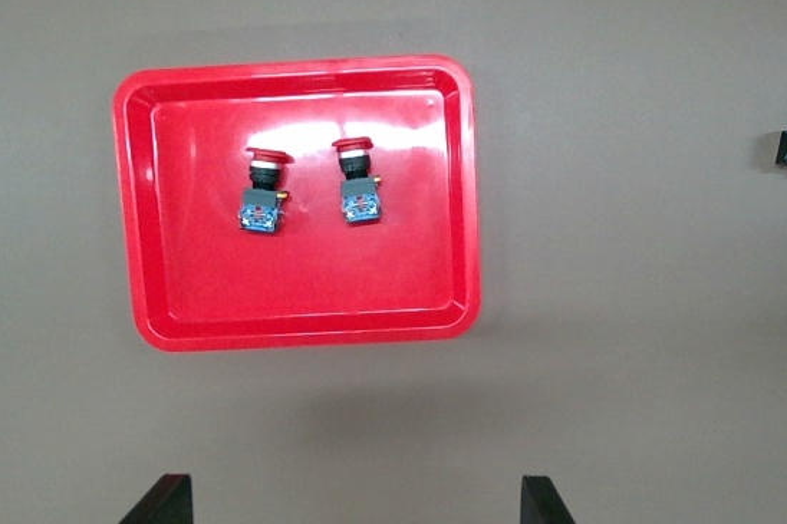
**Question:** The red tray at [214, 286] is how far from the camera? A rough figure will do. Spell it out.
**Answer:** Fifty-six centimetres

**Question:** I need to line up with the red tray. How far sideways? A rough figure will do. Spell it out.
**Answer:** Left: seventeen centimetres

